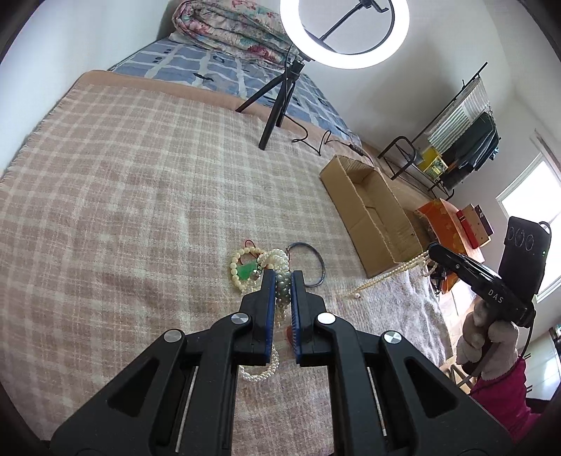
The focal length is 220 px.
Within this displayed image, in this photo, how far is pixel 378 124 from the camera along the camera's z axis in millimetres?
1927

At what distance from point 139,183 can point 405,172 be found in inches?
105.41

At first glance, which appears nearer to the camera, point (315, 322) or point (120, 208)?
point (315, 322)

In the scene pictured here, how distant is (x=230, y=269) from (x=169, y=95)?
0.405 metres

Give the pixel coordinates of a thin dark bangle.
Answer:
[309, 263]

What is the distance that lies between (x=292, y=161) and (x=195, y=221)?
0.867ft

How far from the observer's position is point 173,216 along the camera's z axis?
9.62 inches

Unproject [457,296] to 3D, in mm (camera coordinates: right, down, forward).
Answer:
(1575, 671, 1374)

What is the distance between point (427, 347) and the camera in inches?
13.44

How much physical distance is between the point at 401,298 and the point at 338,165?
305 millimetres

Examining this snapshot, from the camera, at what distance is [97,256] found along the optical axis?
0.165m

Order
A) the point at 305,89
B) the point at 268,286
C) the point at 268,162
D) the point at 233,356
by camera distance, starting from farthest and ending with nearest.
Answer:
the point at 305,89 → the point at 268,162 → the point at 268,286 → the point at 233,356

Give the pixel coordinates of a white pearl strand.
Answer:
(268,372)

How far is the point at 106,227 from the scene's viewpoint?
0.610ft

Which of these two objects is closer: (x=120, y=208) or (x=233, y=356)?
(x=233, y=356)

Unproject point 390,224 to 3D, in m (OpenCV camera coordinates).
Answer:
(0.268, 0.007, 0.485)

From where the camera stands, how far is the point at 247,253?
272 mm

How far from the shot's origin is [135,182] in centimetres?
23.7

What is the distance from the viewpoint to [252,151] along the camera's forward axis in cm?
40.3
